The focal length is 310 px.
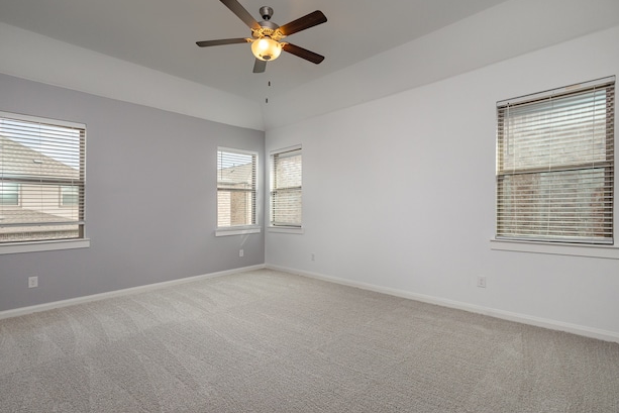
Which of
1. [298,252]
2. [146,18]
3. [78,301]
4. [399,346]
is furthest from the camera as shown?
[298,252]

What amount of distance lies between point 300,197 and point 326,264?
1.29 m

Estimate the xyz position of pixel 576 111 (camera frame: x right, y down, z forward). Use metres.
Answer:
(2.52, -0.90, 2.92)

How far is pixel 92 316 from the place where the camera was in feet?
11.0

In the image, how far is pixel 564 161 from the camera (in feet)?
9.74

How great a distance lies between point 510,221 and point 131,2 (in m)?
4.38

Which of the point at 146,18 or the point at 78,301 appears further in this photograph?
the point at 78,301

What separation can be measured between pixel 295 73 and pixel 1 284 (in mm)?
4321

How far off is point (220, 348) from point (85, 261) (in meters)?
2.47

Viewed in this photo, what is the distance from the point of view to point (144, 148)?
14.3 ft

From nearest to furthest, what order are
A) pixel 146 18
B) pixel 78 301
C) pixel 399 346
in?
pixel 399 346
pixel 146 18
pixel 78 301

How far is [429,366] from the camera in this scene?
7.61 ft

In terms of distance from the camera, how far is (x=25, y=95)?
3.43 m

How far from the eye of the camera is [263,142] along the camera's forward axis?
6001 millimetres

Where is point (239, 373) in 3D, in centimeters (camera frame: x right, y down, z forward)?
(-51, 122, 222)

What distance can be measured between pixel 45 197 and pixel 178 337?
2.47m

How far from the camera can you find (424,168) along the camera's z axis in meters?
3.85

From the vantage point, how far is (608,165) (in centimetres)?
274

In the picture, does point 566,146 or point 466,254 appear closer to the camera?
point 566,146

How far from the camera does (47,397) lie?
192cm

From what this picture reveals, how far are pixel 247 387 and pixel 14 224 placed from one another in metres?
3.33

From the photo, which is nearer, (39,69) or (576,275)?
(576,275)

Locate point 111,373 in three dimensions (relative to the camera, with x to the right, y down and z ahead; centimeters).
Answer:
(-145, 122, 221)
